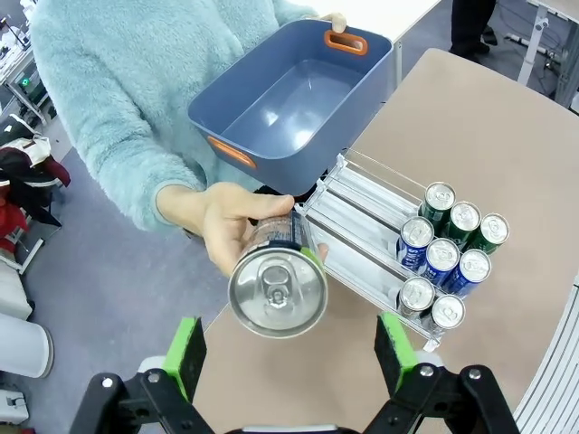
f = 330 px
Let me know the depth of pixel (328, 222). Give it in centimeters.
66 cm.
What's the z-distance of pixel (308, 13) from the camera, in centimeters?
54 cm.
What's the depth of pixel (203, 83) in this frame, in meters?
0.48 m.
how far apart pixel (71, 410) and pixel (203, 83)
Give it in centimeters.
211 cm.
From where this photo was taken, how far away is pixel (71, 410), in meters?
1.45 m.
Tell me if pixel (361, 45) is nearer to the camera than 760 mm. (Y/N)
Y.
